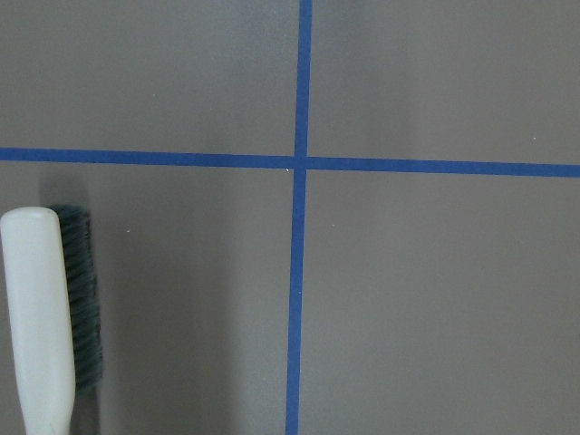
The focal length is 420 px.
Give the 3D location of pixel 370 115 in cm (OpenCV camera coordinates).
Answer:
(6.3, -8.0, 33.2)

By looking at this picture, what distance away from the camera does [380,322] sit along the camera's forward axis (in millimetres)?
336

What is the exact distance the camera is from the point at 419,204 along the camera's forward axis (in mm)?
334

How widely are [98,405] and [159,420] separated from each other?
5.0 cm

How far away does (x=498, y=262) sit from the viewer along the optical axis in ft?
1.105

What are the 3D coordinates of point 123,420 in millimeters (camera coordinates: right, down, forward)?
(-133, 162, 333)

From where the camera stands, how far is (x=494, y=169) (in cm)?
33.5

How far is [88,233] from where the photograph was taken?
0.330 meters

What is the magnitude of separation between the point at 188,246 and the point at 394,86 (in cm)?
20.6

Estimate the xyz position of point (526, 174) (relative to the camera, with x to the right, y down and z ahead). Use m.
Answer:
(0.188, -0.033, 0.335)

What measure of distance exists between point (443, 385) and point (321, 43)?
0.954 ft

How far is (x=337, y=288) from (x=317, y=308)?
23 mm

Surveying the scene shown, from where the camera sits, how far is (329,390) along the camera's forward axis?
1.102 feet

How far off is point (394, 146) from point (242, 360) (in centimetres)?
20.9

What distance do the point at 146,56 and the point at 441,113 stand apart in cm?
23.7

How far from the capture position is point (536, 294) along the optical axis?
1.108 feet

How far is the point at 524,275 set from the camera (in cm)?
33.7

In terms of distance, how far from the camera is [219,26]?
0.328 m
